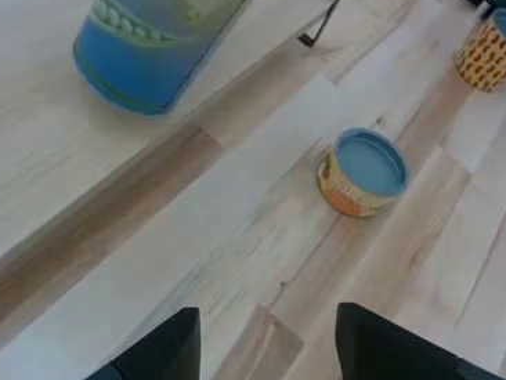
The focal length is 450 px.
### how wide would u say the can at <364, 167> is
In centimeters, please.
approx. 6.1 cm

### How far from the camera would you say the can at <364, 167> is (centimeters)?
approx. 34.8 cm

